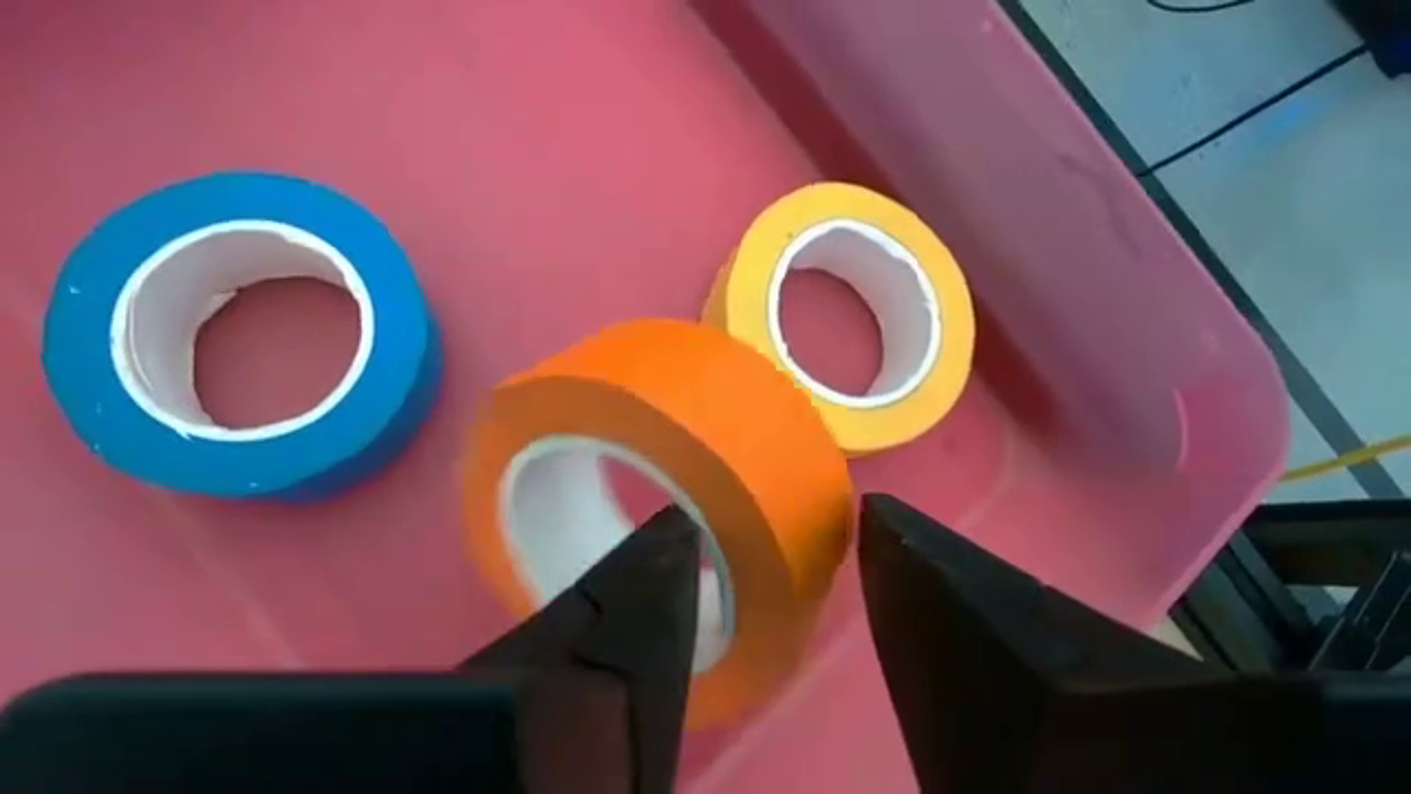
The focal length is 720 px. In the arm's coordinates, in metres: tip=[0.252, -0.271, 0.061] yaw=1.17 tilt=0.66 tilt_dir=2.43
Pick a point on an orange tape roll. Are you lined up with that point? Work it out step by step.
Orange tape roll: pixel (662, 455)
Where the gripper would land, going straight down: (777, 525)
Error right in the picture ≈ -0.020 m
Error up in the picture ≈ 0.007 m
Picture right, in the arm's axes = (cos(yaw), sin(yaw)) = (cos(1.17), sin(1.17)) = (0.390, 0.921)
Picture up, in the arm's axes = (-sin(yaw), cos(yaw)) = (-0.921, 0.390)
Move = error right * picture right + error up * picture up = -0.020 * (0.390, 0.921) + 0.007 * (-0.921, 0.390) = (-0.014, -0.016) m
Target = tip + move = (0.252, -0.271) + (-0.014, -0.016) = (0.238, -0.287) m
Length of the move = sqrt((-0.014)^2 + (-0.016)^2) = 0.021 m
Lined up (within 0.02 m)? 0.021 >= 0.02, so no
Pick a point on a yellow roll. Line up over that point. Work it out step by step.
Yellow roll: pixel (849, 309)
Where the gripper would land, going straight down: (777, 525)
Error right in the picture ≈ 0.040 m
Error up in the picture ≈ 0.062 m
Picture right, in the arm's axes = (cos(yaw), sin(yaw)) = (cos(1.17), sin(1.17)) = (0.390, 0.921)
Picture up, in the arm's axes = (-sin(yaw), cos(yaw)) = (-0.921, 0.390)
Move = error right * picture right + error up * picture up = 0.040 * (0.390, 0.921) + 0.062 * (-0.921, 0.390) = (-0.042, 0.061) m
Target = tip + move = (0.252, -0.271) + (-0.042, 0.061) = (0.210, -0.210) m
Length of the move = sqrt((-0.042)^2 + 0.061^2) = 0.074 m
Already lined up (within 0.02 m)? 0.074 >= 0.02, so no
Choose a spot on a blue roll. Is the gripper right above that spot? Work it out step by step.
Blue roll: pixel (239, 329)
Where the gripper would land, going straight down: (777, 525)
Error right in the picture ≈ -0.099 m
Error up in the picture ≈ 0.043 m
Picture right, in the arm's axes = (cos(yaw), sin(yaw)) = (cos(1.17), sin(1.17)) = (0.390, 0.921)
Picture up, in the arm's axes = (-sin(yaw), cos(yaw)) = (-0.921, 0.390)
Move = error right * picture right + error up * picture up = -0.099 * (0.390, 0.921) + 0.043 * (-0.921, 0.390) = (-0.078, -0.074) m
Target = tip + move = (0.252, -0.271) + (-0.078, -0.074) = (0.174, -0.345) m
Length of the move = sqrt((-0.078)^2 + (-0.074)^2) = 0.108 m
Lined up (within 0.02 m)? 0.108 >= 0.02, so no
